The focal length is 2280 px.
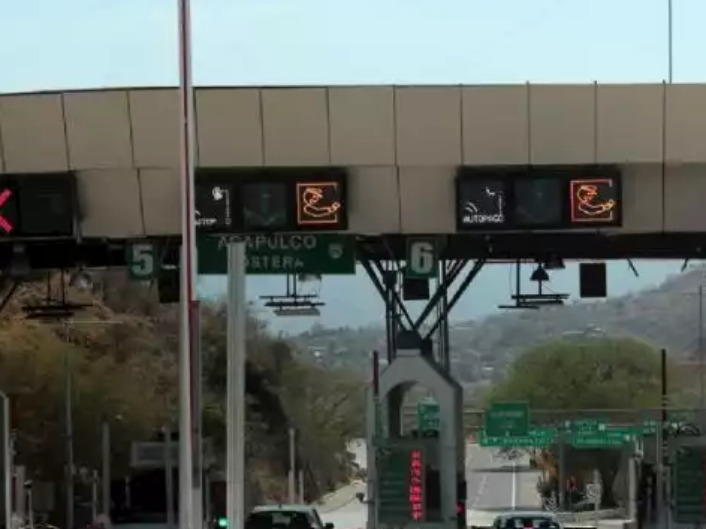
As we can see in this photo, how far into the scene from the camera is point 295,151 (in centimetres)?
3614

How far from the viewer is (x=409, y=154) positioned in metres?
36.3

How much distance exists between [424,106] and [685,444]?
532 inches

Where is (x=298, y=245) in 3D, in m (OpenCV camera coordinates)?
(-0.89, -0.31, 37.15)

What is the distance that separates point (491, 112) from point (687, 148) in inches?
124

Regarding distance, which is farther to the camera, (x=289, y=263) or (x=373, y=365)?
(x=373, y=365)

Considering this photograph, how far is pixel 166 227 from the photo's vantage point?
120 ft

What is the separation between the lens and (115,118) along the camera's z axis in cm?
3608

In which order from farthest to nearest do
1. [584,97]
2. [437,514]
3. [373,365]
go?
[373,365] > [437,514] > [584,97]

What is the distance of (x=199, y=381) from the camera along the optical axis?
15.2 m

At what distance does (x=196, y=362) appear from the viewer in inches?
580

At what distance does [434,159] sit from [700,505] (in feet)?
45.5

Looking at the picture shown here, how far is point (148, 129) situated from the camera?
3597 centimetres

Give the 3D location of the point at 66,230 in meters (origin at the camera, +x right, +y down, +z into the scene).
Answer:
(-4.62, -0.54, 36.63)

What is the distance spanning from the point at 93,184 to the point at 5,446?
812 centimetres

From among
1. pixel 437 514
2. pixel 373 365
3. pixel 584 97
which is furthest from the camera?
pixel 373 365

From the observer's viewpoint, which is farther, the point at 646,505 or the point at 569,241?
the point at 646,505

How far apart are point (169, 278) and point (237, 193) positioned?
3.46 metres

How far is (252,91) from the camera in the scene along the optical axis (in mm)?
35606

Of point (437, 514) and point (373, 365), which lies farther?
point (373, 365)

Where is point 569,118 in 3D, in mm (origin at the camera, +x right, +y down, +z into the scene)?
(3410, -2301, 36056)

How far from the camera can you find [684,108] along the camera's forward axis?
1413 inches

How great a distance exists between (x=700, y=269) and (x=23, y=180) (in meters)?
22.9
